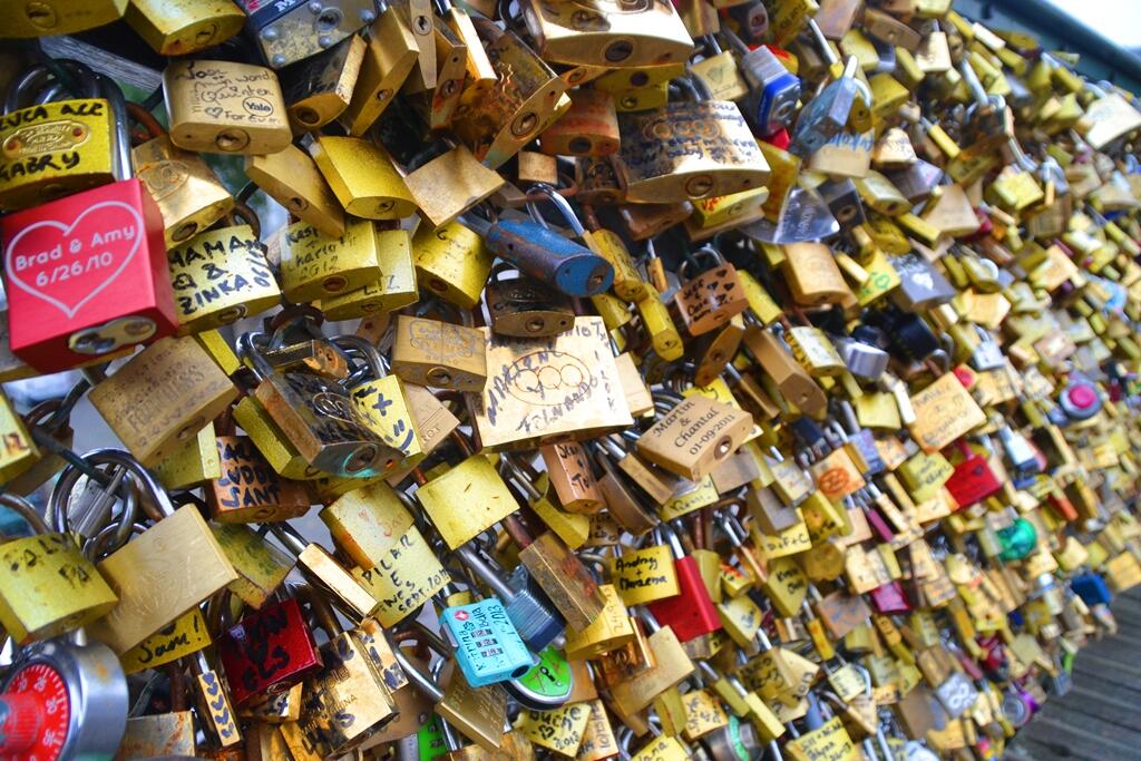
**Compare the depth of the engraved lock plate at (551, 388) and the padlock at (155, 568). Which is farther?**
the engraved lock plate

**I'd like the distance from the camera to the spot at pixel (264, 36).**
50.0cm

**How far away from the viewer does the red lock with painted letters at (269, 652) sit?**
49.8cm

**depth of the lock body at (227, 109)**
48.5cm

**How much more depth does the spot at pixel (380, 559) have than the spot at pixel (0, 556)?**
10.4cm

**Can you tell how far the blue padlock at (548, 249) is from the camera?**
55.7cm

